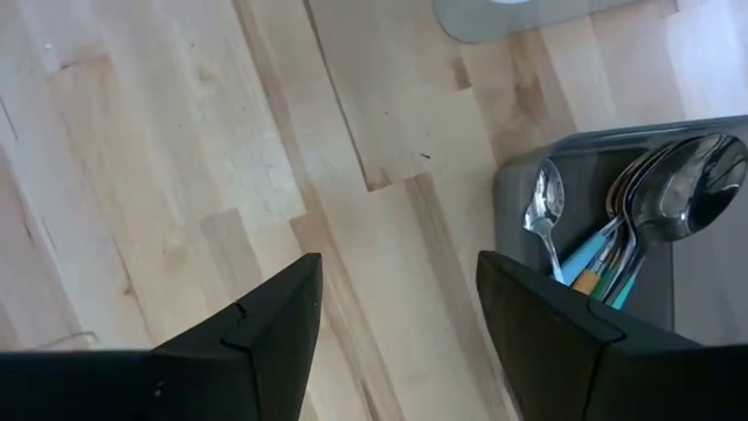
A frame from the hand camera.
**Is the metal spoon seen at (x=690, y=186) to the gripper's left or to its right?
(1) right
(2) left**
1

**L/R offset to the handle seen at (x=588, y=280) from the tips?
(1) left by 5.2 inches
(2) right by 5.2 inches**
2

